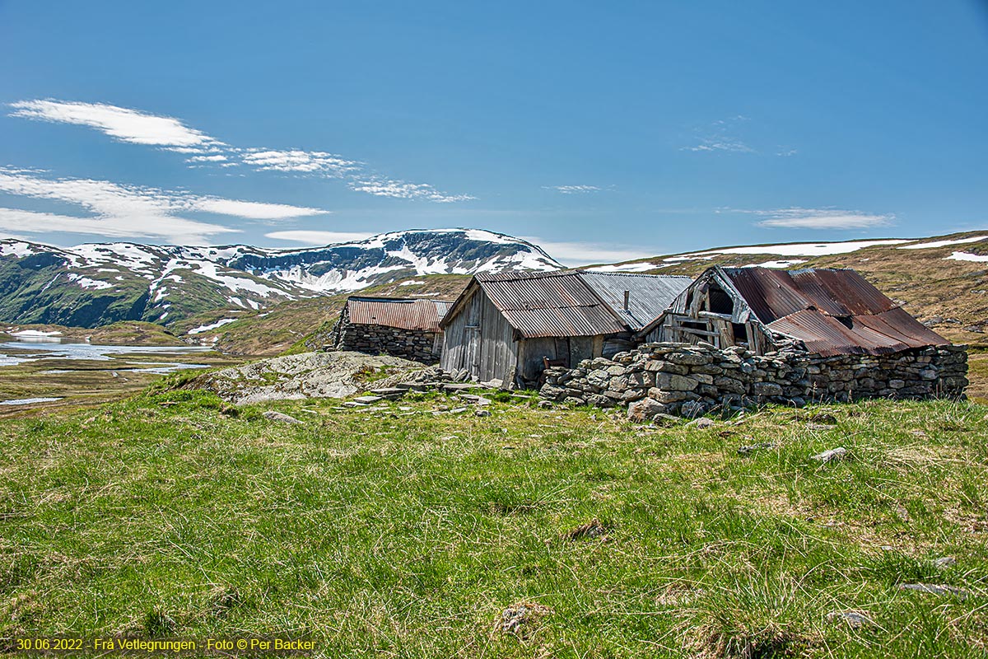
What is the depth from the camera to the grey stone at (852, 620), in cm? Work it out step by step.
Opposite edges: (830, 612), (869, 624)
Real span across the view ~ 30.1 cm
Span in pixels = sqrt((869 - 830)**2 + (624 - 612)**2) = 41 px
Focal length ~ 540 px
Distance = focal length * real span / span in pixels = 540 * 30.1 / 41 = 396.4 cm
